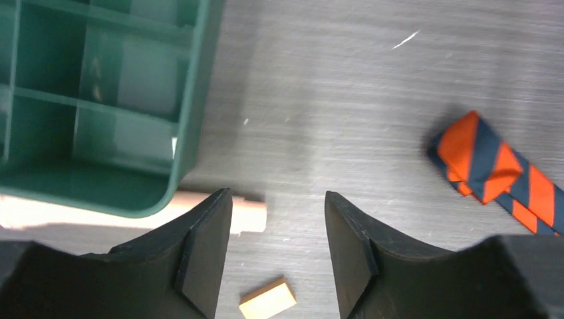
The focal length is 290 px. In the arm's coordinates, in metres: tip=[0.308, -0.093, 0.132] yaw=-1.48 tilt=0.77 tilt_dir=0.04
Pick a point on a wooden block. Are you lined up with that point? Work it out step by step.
Wooden block: at (265, 302)
Spot straight below the gripper: (271, 166)
Error right in the image ~ -0.006 m
Error up in the image ~ -0.130 m
Image right, in the arm's axes = (cos(yaw), sin(yaw)) = (cos(-1.48), sin(-1.48)) = (0.091, -0.996)
Image up, in the arm's axes = (-sin(yaw), cos(yaw)) = (0.996, 0.091)
Move = error right * image right + error up * image up = -0.006 * (0.091, -0.996) + (-0.130) * (0.996, 0.091) = (-0.130, -0.006) m
Goal = tip + move = (0.308, -0.093) + (-0.130, -0.006) = (0.178, -0.099) m
Distance to move = sqrt((-0.130)**2 + (-0.006)**2) = 0.130 m
Lined up (within 0.02 m)? 0.130 >= 0.02, so no
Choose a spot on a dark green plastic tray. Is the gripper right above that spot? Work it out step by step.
Dark green plastic tray: at (106, 60)
Spot straight below the gripper: (271, 166)
Error right in the image ~ -0.143 m
Error up in the image ~ 0.094 m
Image right, in the arm's axes = (cos(yaw), sin(yaw)) = (cos(-1.48), sin(-1.48)) = (0.091, -0.996)
Image up, in the arm's axes = (-sin(yaw), cos(yaw)) = (0.996, 0.091)
Move = error right * image right + error up * image up = -0.143 * (0.091, -0.996) + 0.094 * (0.996, 0.091) = (0.081, 0.151) m
Goal = tip + move = (0.308, -0.093) + (0.081, 0.151) = (0.389, 0.058) m
Distance to move = sqrt(0.081**2 + 0.151**2) = 0.171 m
Lined up (within 0.02 m)? 0.171 >= 0.02, so no
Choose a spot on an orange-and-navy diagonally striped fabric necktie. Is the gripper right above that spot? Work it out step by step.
Orange-and-navy diagonally striped fabric necktie: at (488, 172)
Spot straight below the gripper: (271, 166)
Error right in the image ~ 0.175 m
Error up in the image ~ 0.001 m
Image right, in the arm's axes = (cos(yaw), sin(yaw)) = (cos(-1.48), sin(-1.48)) = (0.091, -0.996)
Image up, in the arm's axes = (-sin(yaw), cos(yaw)) = (0.996, 0.091)
Move = error right * image right + error up * image up = 0.175 * (0.091, -0.996) + 0.001 * (0.996, 0.091) = (0.017, -0.174) m
Goal = tip + move = (0.308, -0.093) + (0.017, -0.174) = (0.325, -0.267) m
Distance to move = sqrt(0.017**2 + (-0.174)**2) = 0.175 m
Lined up (within 0.02 m)? 0.175 >= 0.02, so no
